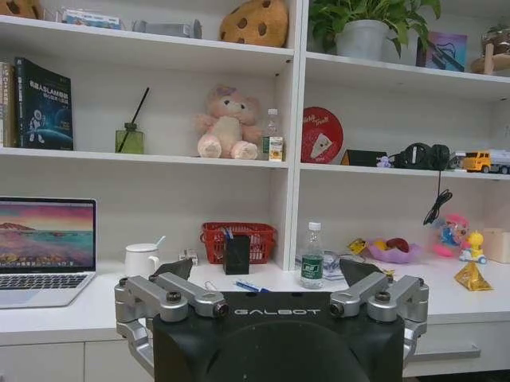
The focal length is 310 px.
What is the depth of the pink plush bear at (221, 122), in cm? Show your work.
Real span ≈ 21.4 cm
Endpoints: (195, 122), (256, 122)
Apparent span = 256 - 195 = 61 px
Depth = focal length × real span / apparent span = 310 × 21.4 / 61 = 108.8 cm
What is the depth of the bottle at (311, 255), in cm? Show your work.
Real span ≈ 5.3 cm
Endpoints: (303, 255), (323, 255)
Apparent span = 323 - 303 = 20 px
Depth = focal length × real span / apparent span = 310 × 5.3 / 20 = 82.2 cm
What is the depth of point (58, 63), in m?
1.044
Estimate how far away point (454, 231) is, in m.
1.242
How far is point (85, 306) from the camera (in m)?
0.662
